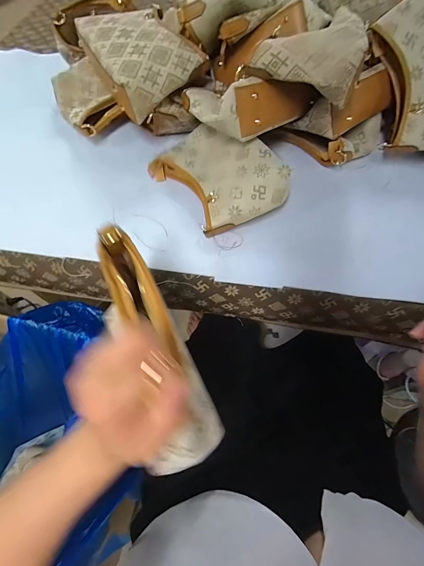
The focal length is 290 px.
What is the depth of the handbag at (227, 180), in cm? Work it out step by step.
Edge pixels: (195, 127), (272, 211)
Real size ≈ 18.7 cm
Size in pixels = √((272 − 195)² + (211 − 127)²) = 114 px
Distance from the camera = focal length × real size / size in pixels = 290 × 18.7 / 114 = 47.6 cm
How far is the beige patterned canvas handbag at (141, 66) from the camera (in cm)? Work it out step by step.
Edge pixels: (77, 18), (155, 108)
Real size ≈ 20.5 cm
Size in pixels = √((155 − 77)² + (108 − 18)²) = 119 px
Distance from the camera = focal length × real size / size in pixels = 290 × 20.5 / 119 = 50.0 cm
